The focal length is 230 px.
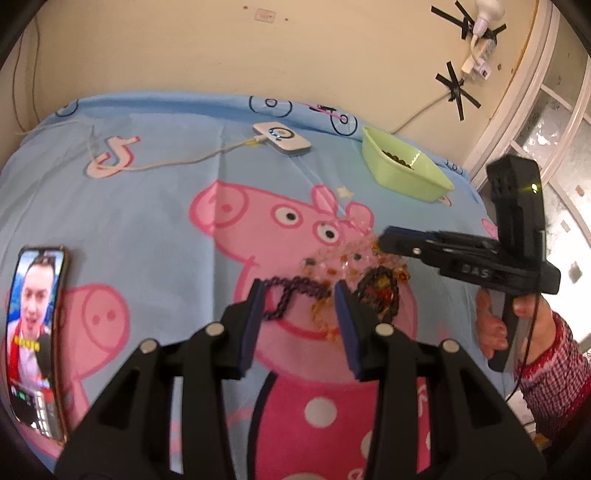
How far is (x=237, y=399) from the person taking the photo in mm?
113

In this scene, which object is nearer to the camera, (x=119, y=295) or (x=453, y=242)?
(x=119, y=295)

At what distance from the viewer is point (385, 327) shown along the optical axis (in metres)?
0.08

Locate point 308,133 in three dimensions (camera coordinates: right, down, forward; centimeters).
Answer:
(2.0, -19.1, 40.1)

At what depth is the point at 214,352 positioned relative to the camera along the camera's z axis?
0.223 feet

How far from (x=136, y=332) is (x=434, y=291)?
0.960ft

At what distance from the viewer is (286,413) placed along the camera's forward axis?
11.6 cm

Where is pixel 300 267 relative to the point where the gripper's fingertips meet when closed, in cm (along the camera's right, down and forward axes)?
(0.2, -0.6, 6.7)

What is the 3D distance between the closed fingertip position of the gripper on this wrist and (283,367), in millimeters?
57

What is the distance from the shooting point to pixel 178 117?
0.31 metres

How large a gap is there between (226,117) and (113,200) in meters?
0.25

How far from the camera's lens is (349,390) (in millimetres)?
137

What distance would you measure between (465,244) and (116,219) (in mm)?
334

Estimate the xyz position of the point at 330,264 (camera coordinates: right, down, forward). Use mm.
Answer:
(30, 28, 210)

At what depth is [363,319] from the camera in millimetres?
87

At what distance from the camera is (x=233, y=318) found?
0.09 meters

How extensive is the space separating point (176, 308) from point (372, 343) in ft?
0.43

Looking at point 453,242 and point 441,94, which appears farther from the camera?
point 441,94

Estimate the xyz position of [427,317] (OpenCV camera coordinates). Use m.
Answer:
(0.136, 0.087, 0.200)

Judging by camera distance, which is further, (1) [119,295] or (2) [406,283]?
(2) [406,283]

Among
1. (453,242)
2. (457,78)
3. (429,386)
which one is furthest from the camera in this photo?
(457,78)

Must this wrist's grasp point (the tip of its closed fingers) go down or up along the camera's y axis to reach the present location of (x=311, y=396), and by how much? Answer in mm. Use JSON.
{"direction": "down", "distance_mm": 77}

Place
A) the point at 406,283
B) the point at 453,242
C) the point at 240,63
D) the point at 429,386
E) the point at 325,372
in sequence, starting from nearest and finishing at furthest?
the point at 429,386, the point at 325,372, the point at 453,242, the point at 406,283, the point at 240,63

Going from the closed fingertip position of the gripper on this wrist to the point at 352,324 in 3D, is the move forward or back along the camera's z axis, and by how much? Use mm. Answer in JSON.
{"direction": "back", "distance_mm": 46}

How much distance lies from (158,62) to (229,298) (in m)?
0.42

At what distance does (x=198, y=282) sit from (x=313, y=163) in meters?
0.24

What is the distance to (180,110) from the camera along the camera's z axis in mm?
316
